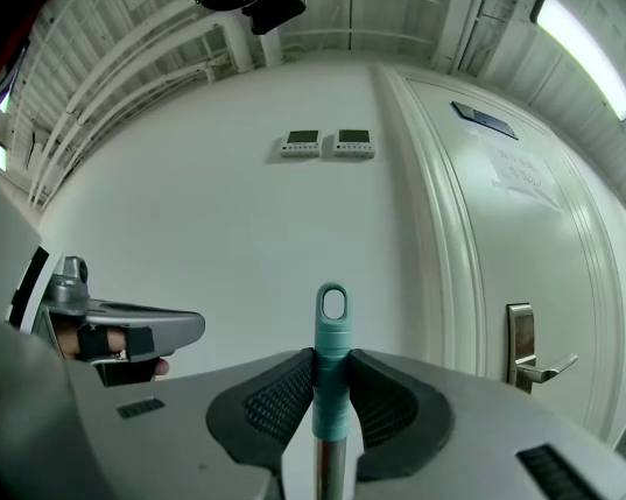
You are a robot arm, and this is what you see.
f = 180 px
In this image, the depth of the spot at <174, 240> is roughly 31.7 centimetres.
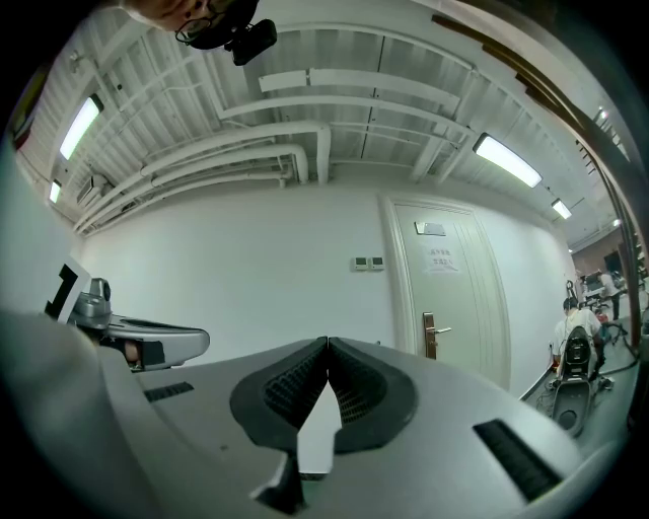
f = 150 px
In this image, the depth of the spot at <260, 124> is roughly 94.0 centimetres.
